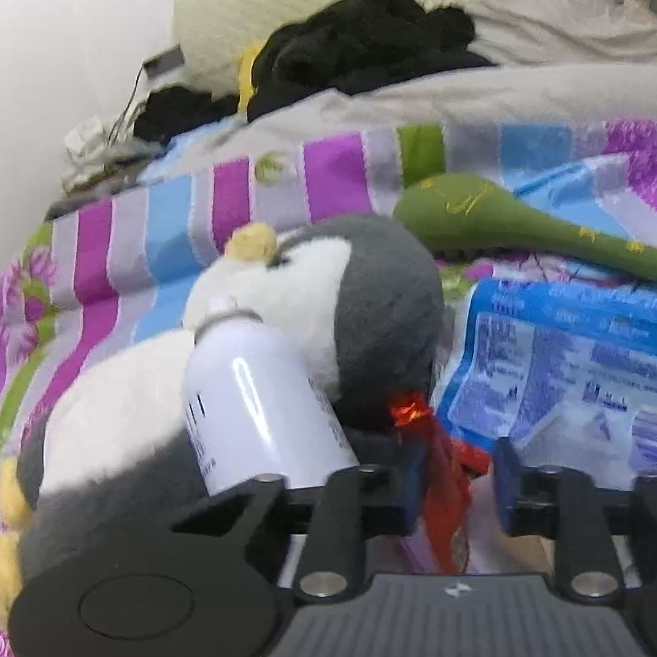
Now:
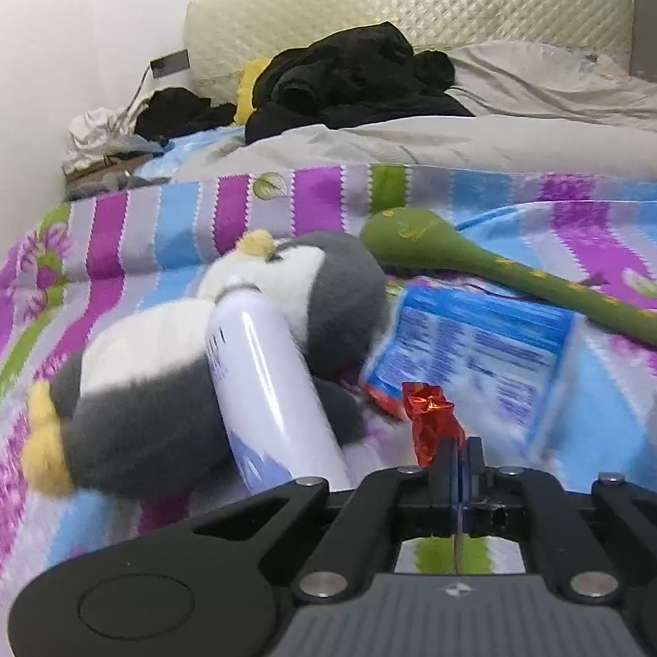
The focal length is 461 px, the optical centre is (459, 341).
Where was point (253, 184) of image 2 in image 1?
[255, 167]
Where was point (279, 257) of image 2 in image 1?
[286, 259]
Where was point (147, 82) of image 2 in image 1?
[141, 84]
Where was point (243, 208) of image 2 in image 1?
[246, 198]
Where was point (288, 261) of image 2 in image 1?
[299, 264]
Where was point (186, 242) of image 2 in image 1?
[183, 247]
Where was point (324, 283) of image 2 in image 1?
[354, 289]
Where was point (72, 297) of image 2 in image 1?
[65, 328]
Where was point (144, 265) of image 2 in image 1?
[138, 281]
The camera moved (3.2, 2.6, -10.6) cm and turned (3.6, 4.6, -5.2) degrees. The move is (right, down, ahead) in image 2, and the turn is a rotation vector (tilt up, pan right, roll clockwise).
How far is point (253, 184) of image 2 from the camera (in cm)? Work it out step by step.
Same point in image 1: (255, 167)
Lens distortion: too large to triangulate
Depth by eye ≈ 52.4 cm
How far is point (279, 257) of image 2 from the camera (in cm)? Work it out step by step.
Same point in image 1: (286, 259)
Lens distortion: too large to triangulate
Depth by eye ≈ 33.1 cm
